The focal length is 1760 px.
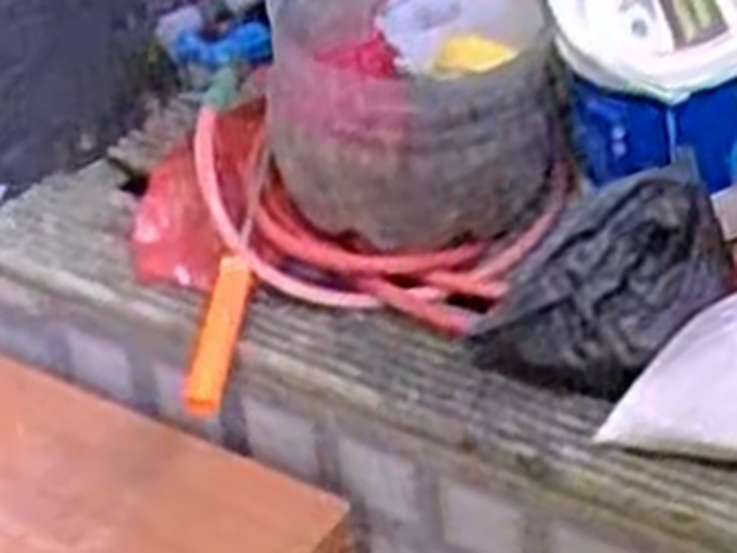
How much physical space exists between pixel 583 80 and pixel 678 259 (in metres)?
0.16

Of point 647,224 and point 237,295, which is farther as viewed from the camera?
point 237,295

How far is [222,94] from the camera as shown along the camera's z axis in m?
1.57

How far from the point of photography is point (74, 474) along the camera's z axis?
4.641 feet

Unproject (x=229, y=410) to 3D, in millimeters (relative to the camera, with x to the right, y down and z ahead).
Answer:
(-114, 109, 1432)

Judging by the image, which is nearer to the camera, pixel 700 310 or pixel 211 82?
pixel 700 310

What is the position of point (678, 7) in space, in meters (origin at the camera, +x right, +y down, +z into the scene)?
(0.239, -0.207, 1.360)

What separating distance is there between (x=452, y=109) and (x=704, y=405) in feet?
0.96

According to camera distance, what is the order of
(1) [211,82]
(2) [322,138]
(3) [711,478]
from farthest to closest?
1. (1) [211,82]
2. (2) [322,138]
3. (3) [711,478]

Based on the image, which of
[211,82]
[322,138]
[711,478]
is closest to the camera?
[711,478]

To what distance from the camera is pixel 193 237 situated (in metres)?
1.44

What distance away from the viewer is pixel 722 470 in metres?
1.23

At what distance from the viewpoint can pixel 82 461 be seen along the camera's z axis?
1.42m

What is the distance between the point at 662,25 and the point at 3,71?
22.22 inches

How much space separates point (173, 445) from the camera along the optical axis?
141.4 centimetres

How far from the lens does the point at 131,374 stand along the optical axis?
1.46 meters

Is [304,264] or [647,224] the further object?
[304,264]

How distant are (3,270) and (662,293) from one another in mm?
575

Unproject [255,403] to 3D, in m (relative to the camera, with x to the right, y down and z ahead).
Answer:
(-0.090, 0.102, 1.403)

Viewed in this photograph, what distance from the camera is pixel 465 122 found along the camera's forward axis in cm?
134.0

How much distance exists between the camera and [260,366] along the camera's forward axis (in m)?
1.40

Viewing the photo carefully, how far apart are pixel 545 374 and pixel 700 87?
0.25m

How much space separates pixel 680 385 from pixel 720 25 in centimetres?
27.6
